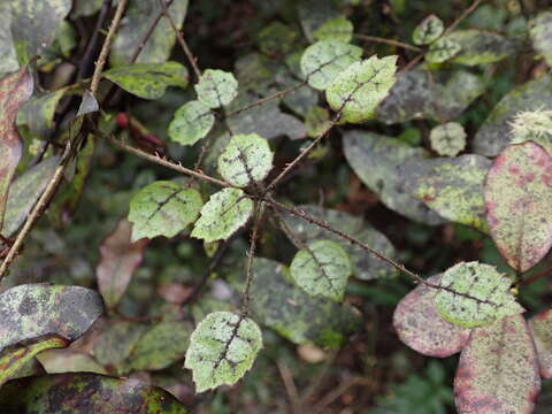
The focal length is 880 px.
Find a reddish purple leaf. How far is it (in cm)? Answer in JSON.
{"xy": [119, 262], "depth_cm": 30.2}
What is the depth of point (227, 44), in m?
0.359
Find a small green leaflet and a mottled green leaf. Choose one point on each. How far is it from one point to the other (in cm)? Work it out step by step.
Small green leaflet: at (475, 296), depth ≈ 22.2 cm
Mottled green leaf: at (385, 171), depth ≈ 29.3 cm
Difference in the image plane ≈ 3.7 cm
Depth difference = 29.3 − 22.2 = 7.1 cm
Distance = √(difference in the image plane² + depth difference²) = √(3.7² + 7.1²) = 8.0 cm
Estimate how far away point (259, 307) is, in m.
0.282
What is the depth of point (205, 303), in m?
0.298
